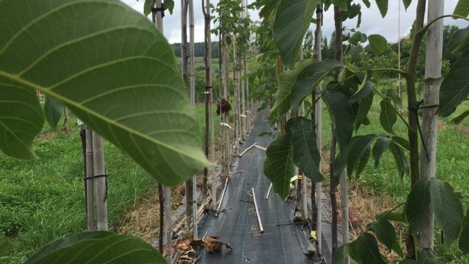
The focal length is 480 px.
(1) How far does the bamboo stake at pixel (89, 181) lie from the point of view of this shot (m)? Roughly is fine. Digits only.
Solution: 1.4
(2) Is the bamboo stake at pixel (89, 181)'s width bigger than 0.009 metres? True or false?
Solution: True
